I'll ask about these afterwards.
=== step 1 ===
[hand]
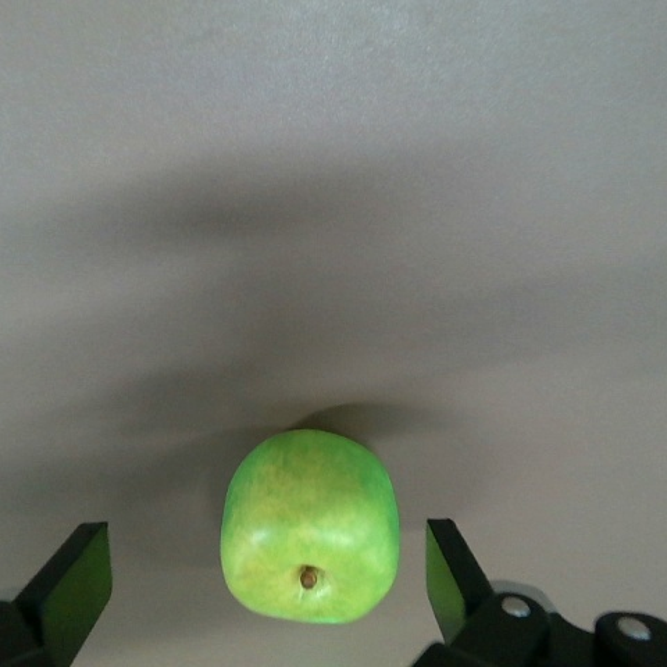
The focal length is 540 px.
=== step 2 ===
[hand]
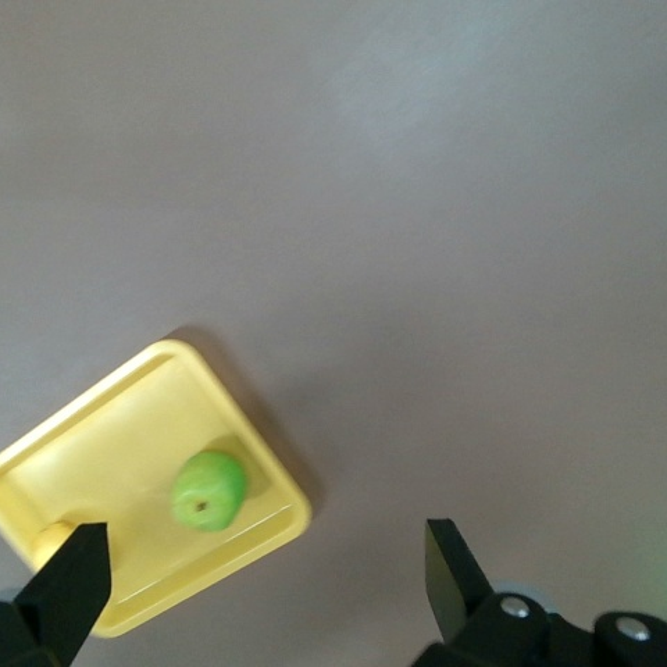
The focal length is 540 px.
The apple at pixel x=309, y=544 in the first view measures 7.7cm across.
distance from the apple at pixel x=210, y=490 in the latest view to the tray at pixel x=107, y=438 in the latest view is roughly 15.4cm
